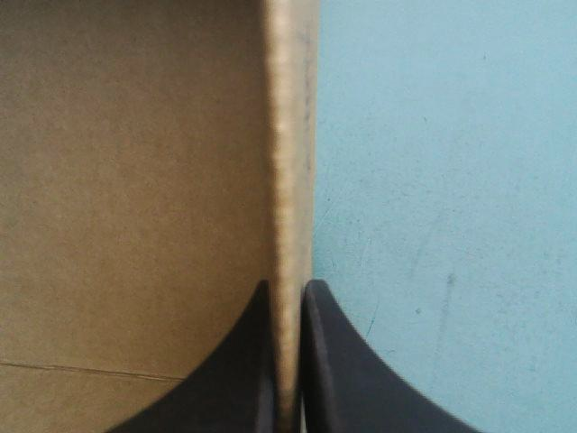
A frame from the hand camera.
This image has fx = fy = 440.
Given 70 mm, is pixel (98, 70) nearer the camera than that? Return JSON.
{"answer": false}
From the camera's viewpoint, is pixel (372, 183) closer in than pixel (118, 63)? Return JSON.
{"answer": false}
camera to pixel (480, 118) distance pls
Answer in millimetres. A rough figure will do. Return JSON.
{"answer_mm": 410}
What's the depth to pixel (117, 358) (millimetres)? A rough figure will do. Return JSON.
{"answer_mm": 196}
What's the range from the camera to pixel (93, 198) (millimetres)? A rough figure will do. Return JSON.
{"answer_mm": 176}
